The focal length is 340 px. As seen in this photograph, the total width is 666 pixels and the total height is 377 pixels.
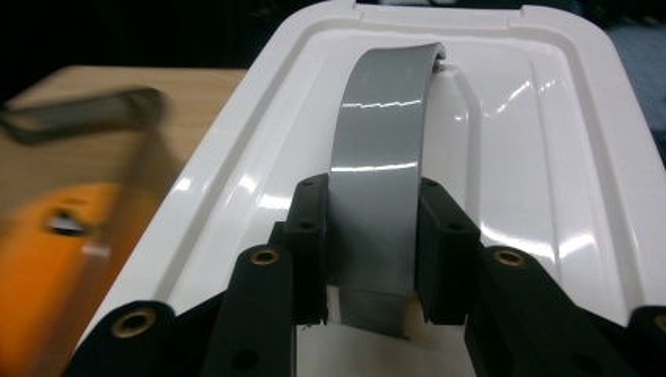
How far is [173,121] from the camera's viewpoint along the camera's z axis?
1.449ft

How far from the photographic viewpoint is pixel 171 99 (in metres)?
0.484

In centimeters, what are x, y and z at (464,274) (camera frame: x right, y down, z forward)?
(2.9, 1.9, 7.6)

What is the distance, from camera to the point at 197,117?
0.443m

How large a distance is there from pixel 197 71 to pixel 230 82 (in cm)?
8.2

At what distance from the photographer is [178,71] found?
0.547 m

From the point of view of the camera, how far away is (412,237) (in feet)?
0.292

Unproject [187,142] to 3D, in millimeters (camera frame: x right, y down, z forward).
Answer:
(-173, -55, 406)

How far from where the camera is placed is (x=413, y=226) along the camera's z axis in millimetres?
89

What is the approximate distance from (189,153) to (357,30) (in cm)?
25.1

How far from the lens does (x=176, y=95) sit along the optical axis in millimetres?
492

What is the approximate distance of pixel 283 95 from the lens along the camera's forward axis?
0.197 metres

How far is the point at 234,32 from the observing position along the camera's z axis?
4.976ft

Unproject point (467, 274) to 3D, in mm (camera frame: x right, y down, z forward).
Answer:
(30, 19, 76)

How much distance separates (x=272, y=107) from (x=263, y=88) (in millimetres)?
12
